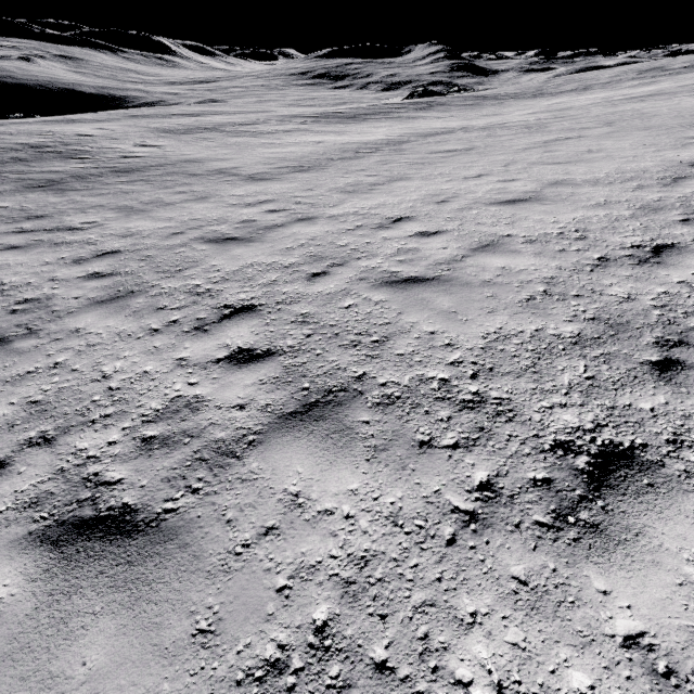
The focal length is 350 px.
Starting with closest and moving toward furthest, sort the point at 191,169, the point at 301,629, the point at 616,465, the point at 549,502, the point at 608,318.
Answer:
the point at 301,629, the point at 549,502, the point at 616,465, the point at 608,318, the point at 191,169

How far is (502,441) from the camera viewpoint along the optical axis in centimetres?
263

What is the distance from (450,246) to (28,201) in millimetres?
12126

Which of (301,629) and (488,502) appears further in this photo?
(488,502)

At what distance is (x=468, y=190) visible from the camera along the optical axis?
27.3ft

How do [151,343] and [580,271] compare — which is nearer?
[151,343]

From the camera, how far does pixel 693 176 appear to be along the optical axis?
286 inches

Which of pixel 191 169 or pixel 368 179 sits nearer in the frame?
pixel 368 179

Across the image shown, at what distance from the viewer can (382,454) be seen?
2.65 metres

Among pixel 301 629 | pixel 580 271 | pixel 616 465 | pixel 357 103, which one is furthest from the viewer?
pixel 357 103

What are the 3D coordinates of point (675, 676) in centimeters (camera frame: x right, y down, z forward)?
(148, 148, 156)

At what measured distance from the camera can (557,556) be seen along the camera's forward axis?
1.99 meters

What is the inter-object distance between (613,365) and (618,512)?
1492mm

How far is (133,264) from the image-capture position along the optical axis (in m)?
6.34

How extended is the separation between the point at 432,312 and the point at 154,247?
5.81m

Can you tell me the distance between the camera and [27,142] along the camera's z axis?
59.1 ft

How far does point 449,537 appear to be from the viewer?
84.0 inches

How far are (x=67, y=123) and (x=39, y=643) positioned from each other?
2740 inches

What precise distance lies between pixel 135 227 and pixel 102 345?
5.03 meters

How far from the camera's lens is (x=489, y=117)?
25.6 meters

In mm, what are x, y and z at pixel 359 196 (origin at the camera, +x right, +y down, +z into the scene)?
(323, -3895, 9000)

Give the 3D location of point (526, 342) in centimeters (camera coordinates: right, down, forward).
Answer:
(182, -5, 353)

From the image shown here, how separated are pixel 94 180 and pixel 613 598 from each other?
16253 millimetres
